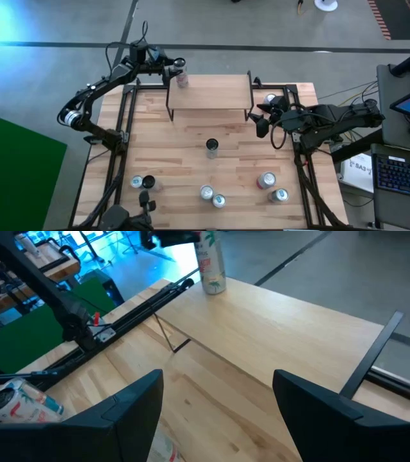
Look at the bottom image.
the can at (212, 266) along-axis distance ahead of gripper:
37.0 centimeters
